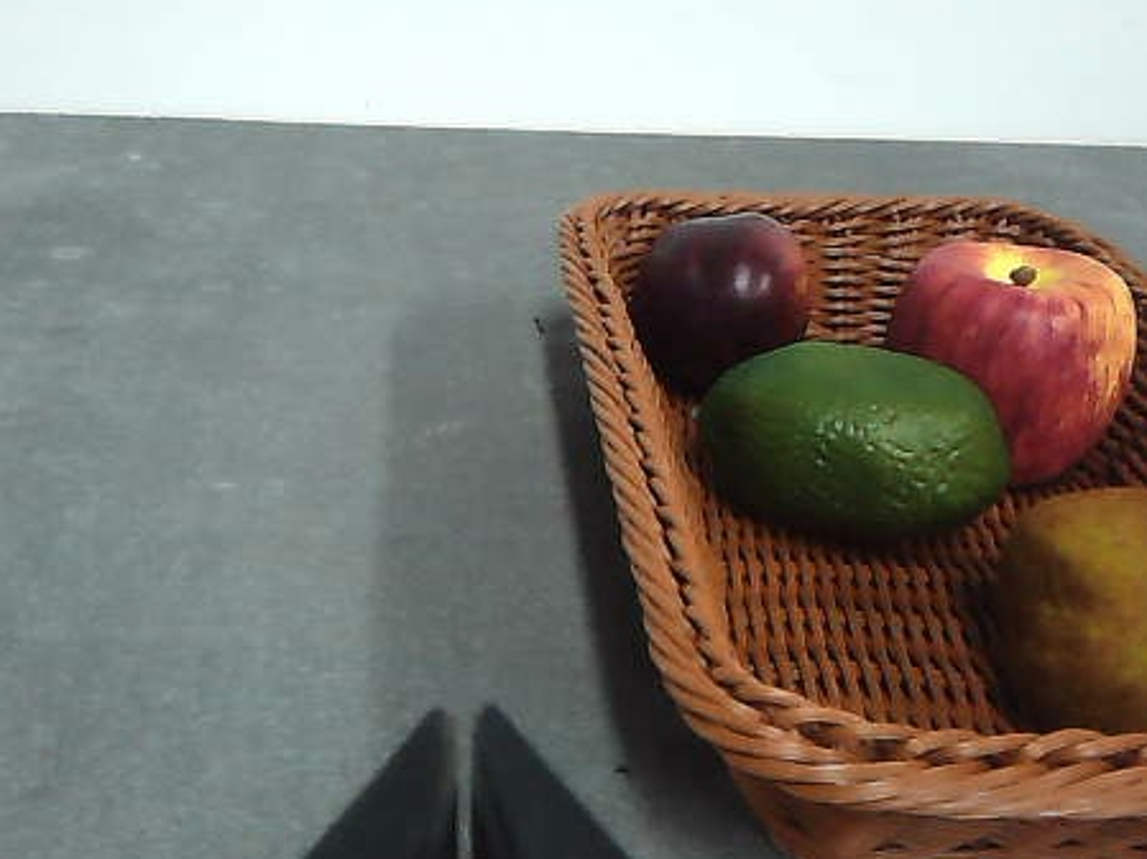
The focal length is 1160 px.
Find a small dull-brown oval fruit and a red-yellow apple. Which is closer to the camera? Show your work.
Small dull-brown oval fruit: at (1125, 612), depth ≈ 25.2 cm
Red-yellow apple: at (1012, 336), depth ≈ 33.4 cm
Depths: 25.2 < 33.4
Answer: small dull-brown oval fruit
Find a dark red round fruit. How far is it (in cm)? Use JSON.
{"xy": [724, 292], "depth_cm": 37.8}
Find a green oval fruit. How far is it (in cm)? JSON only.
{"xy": [851, 438], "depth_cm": 31.0}
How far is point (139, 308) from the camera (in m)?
0.47
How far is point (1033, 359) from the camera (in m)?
0.33
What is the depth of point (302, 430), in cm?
39.9
